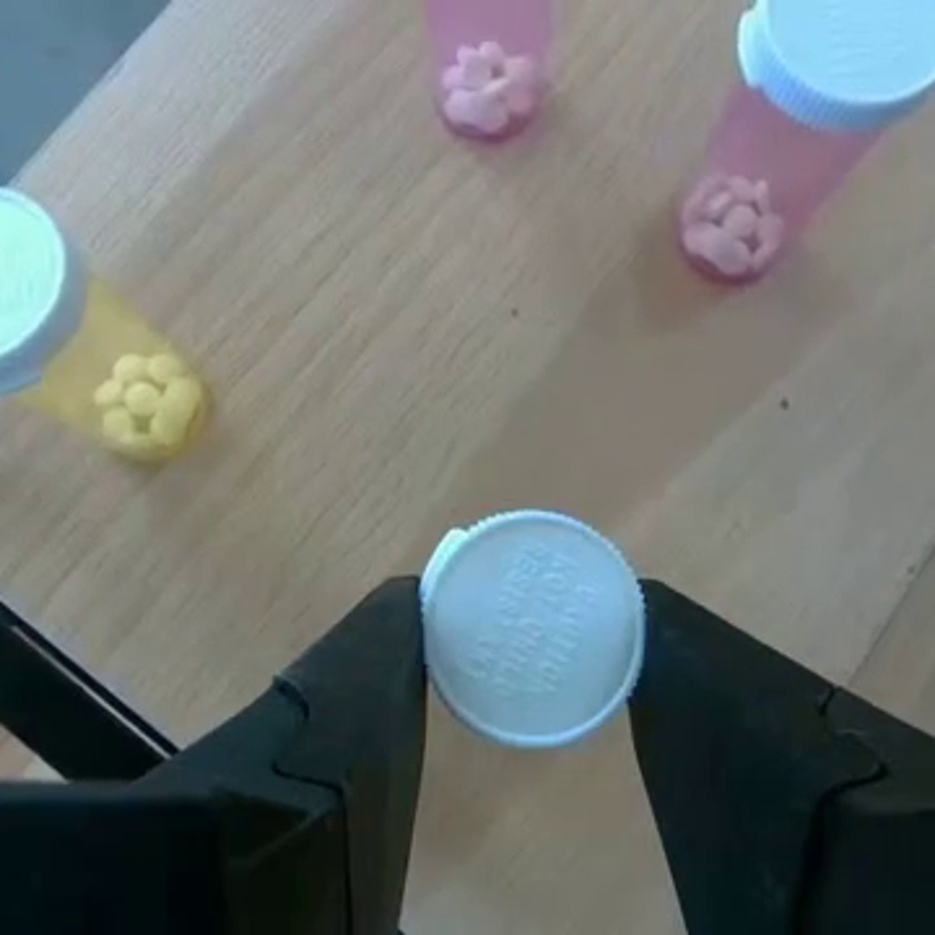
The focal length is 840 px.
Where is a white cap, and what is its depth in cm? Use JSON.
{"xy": [437, 653], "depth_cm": 9.1}
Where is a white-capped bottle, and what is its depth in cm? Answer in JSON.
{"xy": [528, 632], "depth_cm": 9.1}
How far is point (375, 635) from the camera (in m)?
0.086
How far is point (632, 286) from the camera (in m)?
0.165
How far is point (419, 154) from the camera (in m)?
0.172
